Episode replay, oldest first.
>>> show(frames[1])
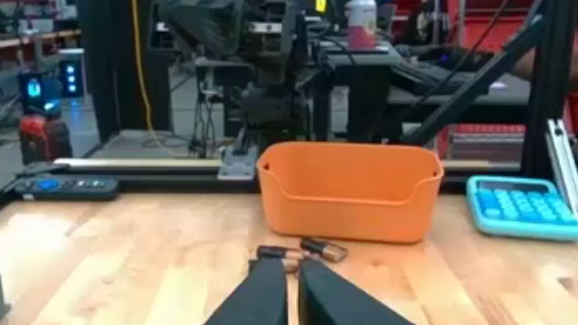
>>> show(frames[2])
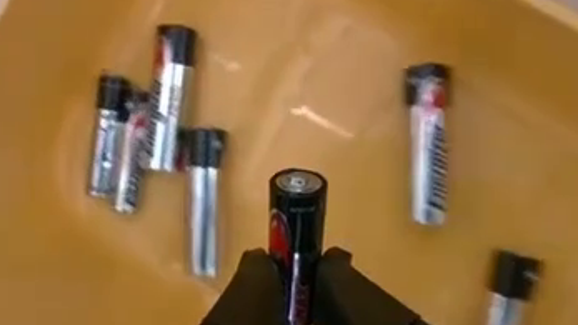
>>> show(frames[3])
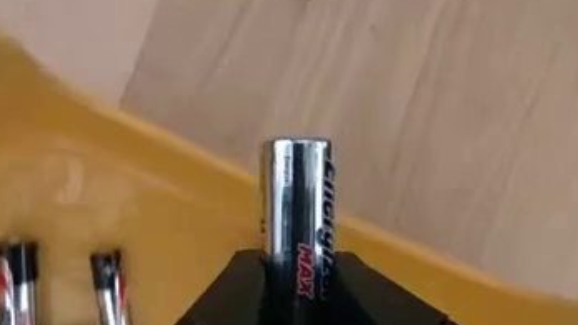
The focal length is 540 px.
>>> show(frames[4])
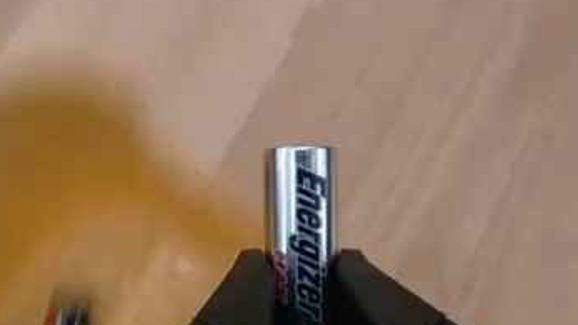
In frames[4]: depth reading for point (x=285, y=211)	9.8 cm
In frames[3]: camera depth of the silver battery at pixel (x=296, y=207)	9.8 cm
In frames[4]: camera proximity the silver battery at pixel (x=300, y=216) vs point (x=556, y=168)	the silver battery at pixel (x=300, y=216)
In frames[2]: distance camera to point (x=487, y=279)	18.5 cm
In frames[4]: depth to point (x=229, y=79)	21.4 cm
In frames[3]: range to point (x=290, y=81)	19.8 cm
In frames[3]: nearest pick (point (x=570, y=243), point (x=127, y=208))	point (x=127, y=208)
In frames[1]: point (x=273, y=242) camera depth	59.3 cm
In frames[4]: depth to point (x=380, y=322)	7.4 cm
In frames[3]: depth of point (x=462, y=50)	21.3 cm
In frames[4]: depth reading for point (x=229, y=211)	20.0 cm
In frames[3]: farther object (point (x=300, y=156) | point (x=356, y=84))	point (x=356, y=84)
